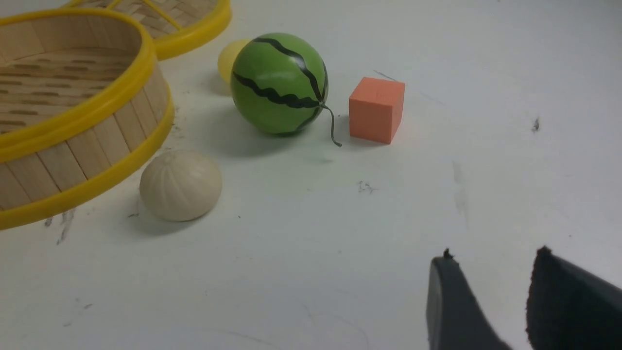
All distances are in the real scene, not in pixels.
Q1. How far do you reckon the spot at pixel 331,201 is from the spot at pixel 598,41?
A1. Just about 12.6 in.

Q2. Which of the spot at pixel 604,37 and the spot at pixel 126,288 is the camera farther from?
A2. The spot at pixel 604,37 is more distant.

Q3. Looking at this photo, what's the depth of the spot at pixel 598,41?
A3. 16.7 in, roughly.

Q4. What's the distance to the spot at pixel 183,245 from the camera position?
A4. About 11.2 in.

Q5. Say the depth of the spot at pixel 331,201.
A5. I'd say 12.0 in.

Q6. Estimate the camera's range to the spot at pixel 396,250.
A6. Estimated at 10.8 in.

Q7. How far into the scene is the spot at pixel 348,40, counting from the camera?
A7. Around 17.6 in.

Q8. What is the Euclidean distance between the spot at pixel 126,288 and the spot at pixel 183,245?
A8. 1.6 in

